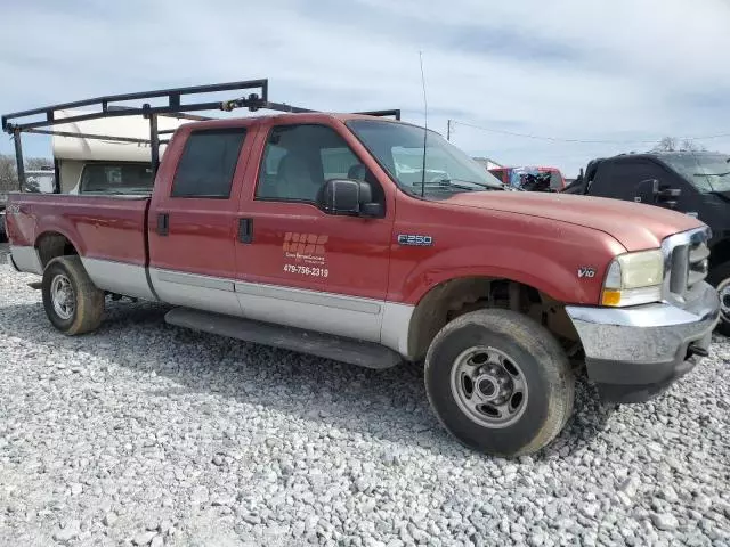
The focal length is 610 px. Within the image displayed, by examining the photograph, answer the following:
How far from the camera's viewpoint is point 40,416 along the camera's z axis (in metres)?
3.88

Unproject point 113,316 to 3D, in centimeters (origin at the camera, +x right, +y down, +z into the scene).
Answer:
(-272, 46, 659)

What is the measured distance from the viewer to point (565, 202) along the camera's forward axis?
353 centimetres

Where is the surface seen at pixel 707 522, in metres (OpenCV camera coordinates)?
(1.52, 1.10, 2.70)

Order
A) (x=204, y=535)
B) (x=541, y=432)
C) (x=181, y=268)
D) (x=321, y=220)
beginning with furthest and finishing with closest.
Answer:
(x=181, y=268)
(x=321, y=220)
(x=541, y=432)
(x=204, y=535)

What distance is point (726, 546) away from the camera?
100 inches

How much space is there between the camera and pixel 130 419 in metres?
3.82

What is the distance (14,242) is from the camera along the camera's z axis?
6.35 meters

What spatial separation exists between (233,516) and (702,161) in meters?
5.96

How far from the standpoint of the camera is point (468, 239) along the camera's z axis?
3320 millimetres

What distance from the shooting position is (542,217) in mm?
3176

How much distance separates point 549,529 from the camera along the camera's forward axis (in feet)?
8.80

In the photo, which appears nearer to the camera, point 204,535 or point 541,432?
point 204,535

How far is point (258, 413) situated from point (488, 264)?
1777 mm

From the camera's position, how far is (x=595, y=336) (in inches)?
117

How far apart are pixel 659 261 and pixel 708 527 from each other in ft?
4.03

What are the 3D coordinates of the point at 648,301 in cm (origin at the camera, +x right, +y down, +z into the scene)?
(141, 14, 302)

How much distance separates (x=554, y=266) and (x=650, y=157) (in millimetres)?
4155

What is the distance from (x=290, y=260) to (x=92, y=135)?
17.9ft

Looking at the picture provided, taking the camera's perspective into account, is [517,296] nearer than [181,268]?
Yes

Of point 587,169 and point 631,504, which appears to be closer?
point 631,504

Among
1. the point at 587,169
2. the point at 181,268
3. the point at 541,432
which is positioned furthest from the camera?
the point at 587,169

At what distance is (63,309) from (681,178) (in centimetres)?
626
